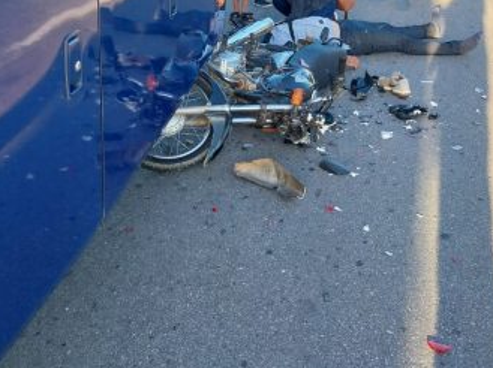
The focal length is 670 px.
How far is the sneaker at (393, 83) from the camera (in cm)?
563.3
